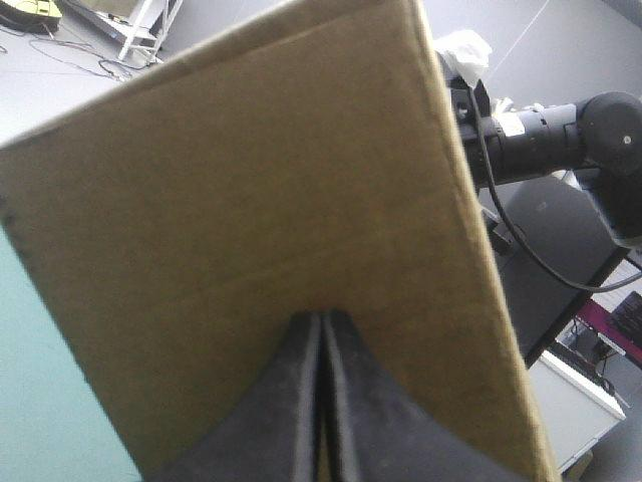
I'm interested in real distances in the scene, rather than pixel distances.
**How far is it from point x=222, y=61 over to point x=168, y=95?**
About 14 mm

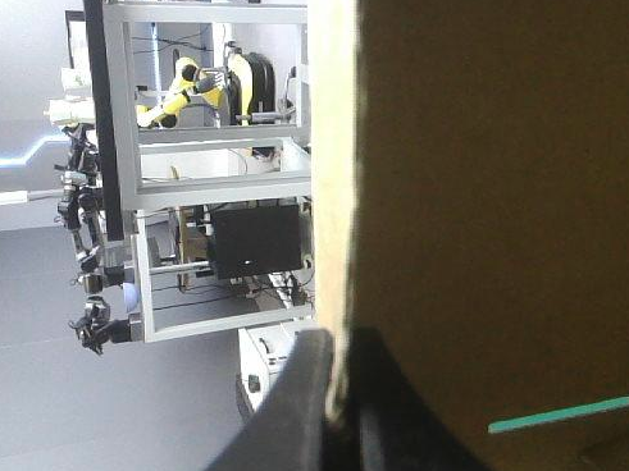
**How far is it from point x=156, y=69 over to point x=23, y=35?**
About 507 mm

